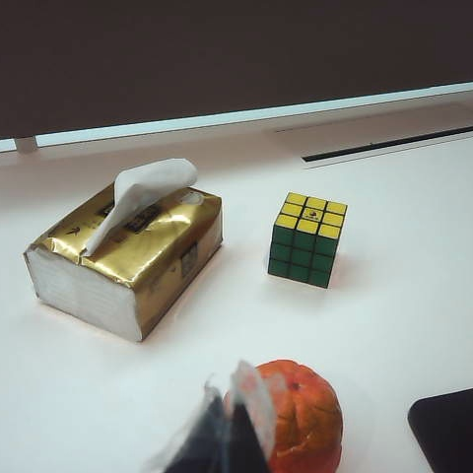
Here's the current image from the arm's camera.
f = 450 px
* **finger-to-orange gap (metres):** 0.154
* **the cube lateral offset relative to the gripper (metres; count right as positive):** 0.040
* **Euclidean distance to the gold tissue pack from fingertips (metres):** 0.237
